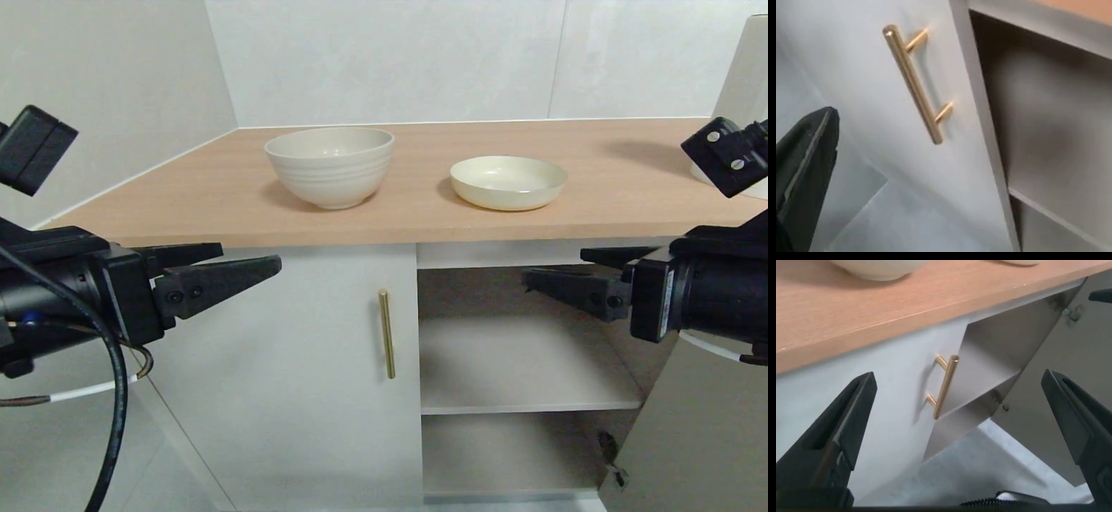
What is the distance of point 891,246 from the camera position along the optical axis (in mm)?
933

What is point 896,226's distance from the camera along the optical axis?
95.5 cm

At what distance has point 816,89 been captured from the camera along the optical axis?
0.75m

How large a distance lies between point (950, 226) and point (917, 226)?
8.0 cm

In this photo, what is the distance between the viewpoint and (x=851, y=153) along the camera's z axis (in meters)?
0.91

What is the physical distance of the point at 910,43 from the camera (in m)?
0.34

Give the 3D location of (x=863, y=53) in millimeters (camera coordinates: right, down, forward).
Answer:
(-90, -82, 458)

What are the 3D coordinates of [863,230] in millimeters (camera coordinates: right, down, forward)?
(-194, 257, 974)

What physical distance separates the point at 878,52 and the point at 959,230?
22.64 inches

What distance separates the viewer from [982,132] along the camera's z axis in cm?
40.6

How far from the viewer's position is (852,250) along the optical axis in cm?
95.7

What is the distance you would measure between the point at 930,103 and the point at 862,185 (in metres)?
0.60

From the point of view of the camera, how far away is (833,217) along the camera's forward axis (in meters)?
0.96

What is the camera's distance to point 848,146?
2.936 ft

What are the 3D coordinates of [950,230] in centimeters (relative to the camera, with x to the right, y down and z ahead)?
(1.5, 24.2, 91.0)
